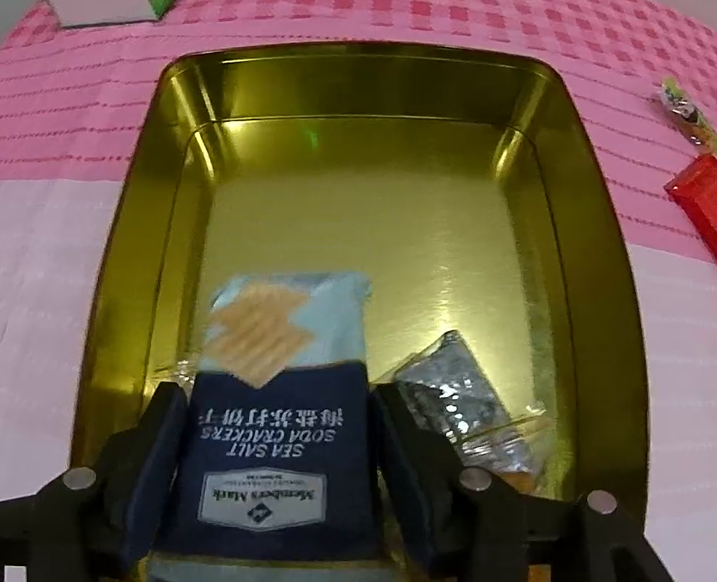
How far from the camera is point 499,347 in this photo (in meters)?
0.17

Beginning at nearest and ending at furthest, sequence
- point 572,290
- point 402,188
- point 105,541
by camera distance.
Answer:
point 105,541 → point 572,290 → point 402,188

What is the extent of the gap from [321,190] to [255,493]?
139 millimetres

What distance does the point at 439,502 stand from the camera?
7.4 cm

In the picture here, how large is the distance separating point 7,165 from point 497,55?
0.28 m

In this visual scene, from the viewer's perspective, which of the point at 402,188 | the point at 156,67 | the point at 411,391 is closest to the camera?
the point at 411,391

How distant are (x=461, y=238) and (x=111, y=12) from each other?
0.925 ft

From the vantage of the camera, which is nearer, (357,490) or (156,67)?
(357,490)

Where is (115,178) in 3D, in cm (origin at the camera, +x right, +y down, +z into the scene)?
(-12.2, -5.7, 19.7)

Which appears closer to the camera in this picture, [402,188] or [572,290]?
[572,290]

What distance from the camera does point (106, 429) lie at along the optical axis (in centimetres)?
12.3

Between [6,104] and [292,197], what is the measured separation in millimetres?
234

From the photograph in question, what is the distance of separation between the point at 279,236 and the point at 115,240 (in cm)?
7.2

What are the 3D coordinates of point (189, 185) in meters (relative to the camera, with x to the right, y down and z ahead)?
(-0.076, -0.048, 0.187)

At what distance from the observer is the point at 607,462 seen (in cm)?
13.4

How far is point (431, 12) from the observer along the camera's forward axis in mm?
249

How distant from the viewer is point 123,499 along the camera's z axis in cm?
6.3

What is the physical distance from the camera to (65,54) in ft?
0.78

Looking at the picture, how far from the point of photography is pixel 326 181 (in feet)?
0.65

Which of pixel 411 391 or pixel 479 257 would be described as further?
pixel 479 257

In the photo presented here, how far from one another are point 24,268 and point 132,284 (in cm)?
9.1

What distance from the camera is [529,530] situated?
69 mm

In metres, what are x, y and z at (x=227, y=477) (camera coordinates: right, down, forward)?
(-0.027, 0.042, 0.089)
